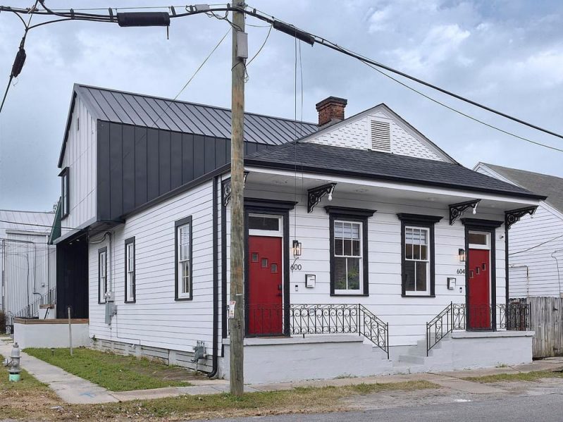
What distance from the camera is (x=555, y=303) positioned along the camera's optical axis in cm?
1879

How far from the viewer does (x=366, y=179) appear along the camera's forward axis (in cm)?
1478

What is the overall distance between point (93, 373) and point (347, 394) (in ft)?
21.2

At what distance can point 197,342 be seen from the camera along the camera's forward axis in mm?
14876

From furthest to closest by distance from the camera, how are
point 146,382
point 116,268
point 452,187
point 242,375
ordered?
1. point 116,268
2. point 452,187
3. point 146,382
4. point 242,375

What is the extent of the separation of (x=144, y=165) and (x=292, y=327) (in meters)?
8.96

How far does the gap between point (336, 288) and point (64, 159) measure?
50.9 feet

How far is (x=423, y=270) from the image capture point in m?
16.6

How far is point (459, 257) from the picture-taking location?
17013 mm

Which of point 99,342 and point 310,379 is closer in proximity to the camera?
point 310,379

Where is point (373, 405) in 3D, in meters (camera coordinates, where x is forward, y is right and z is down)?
(10.98, 1.49, 3.16)

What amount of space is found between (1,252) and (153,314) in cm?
2353

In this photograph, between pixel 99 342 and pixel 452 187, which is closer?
pixel 452 187

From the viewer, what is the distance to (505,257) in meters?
17.9

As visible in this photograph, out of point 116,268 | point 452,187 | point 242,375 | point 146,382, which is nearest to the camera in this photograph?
point 242,375

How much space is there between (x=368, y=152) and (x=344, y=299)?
414 centimetres

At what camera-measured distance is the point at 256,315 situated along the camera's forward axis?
561 inches

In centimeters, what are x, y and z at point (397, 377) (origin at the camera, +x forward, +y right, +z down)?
(1422, 244, 349)

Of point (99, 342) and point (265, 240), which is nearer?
point (265, 240)

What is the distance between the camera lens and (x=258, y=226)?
14.5m

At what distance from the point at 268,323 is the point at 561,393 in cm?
578

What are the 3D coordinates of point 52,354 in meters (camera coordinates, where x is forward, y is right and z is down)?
(21.21, -7.18, 4.48)

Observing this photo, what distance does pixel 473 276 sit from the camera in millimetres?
17419
